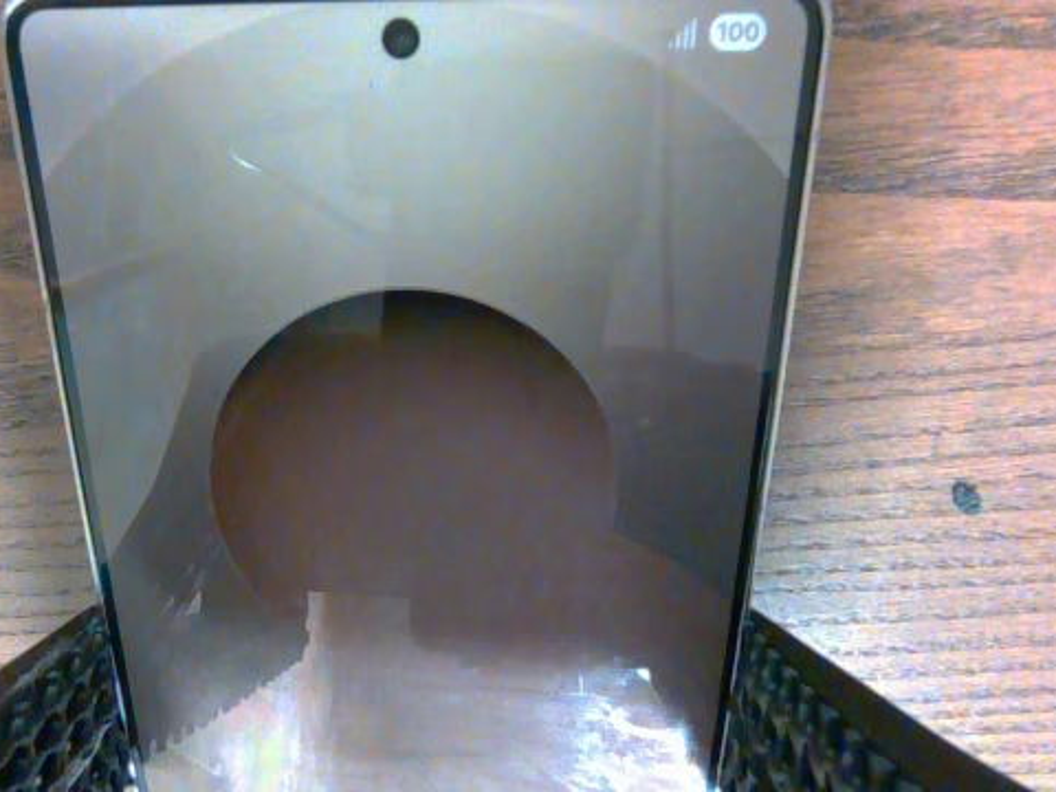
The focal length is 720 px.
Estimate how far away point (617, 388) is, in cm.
7.6
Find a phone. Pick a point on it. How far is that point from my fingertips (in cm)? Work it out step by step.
Where the fingertips would meet: at (436, 650), depth ≈ 9.5 cm
Phone: at (421, 218), depth ≈ 7.0 cm
Ahead = object depth − fingertip depth = 7.0 − 9.5 = -2.5 cm
Right of the fingertips ≈ -0.1 cm
Down from the fingertips ≈ -5.1 cm
Total distance = √(ahead² + right² + down²) = √((-2.5)² + (-0.1)² + (-5.1)²) = 5.7 cm
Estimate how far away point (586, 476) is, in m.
0.079
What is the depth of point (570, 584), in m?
0.083
